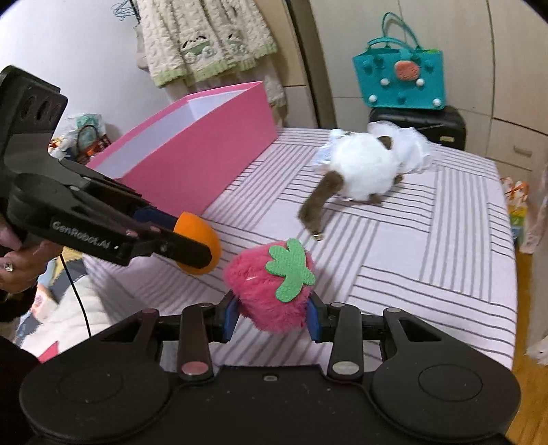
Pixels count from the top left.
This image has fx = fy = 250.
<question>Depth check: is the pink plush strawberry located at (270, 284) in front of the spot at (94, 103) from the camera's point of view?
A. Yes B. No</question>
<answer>A.</answer>
